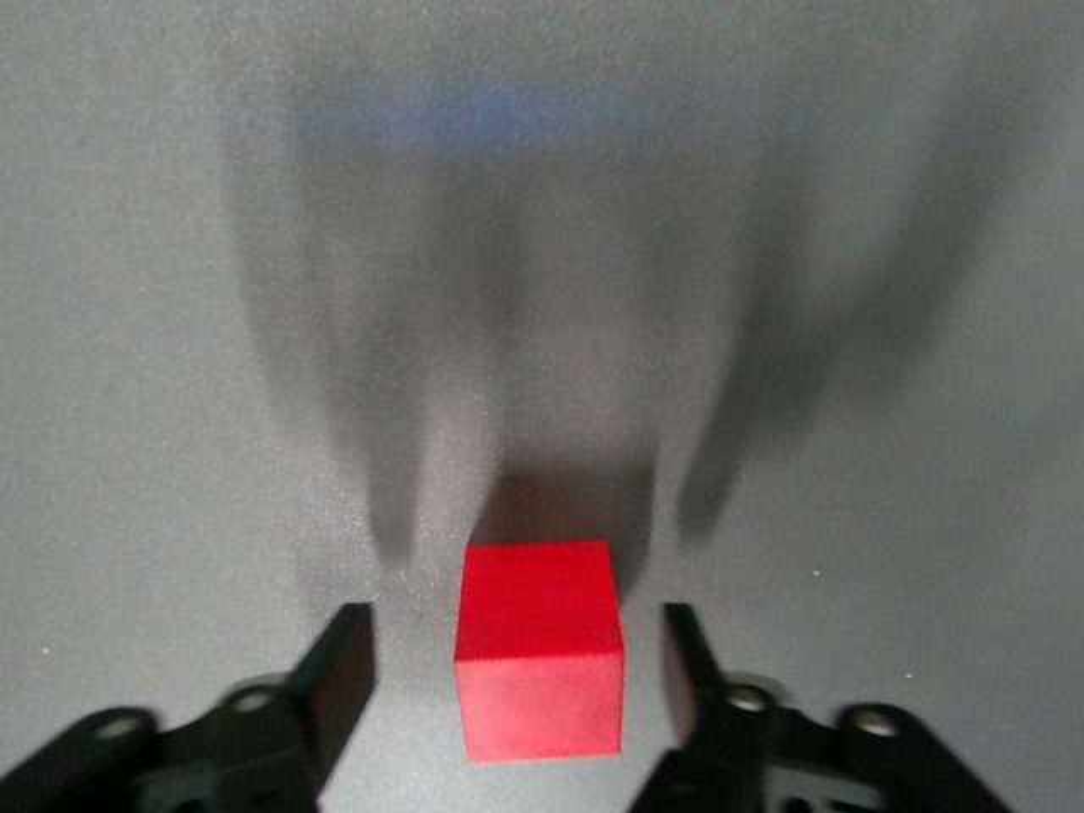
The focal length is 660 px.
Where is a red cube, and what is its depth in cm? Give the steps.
Location: (539, 647)
Endpoints: (533, 545), (544, 758)
Size in the image = √((544 - 533)² + (758 - 545)²) = 213 px
Physical size ≈ 4.5 cm
Distance = focal length · physical size / size in the image = 660 · 4.5 / 213 = 13.9 cm
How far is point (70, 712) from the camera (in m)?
0.179
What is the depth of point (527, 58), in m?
0.108
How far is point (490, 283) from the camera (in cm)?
12.6
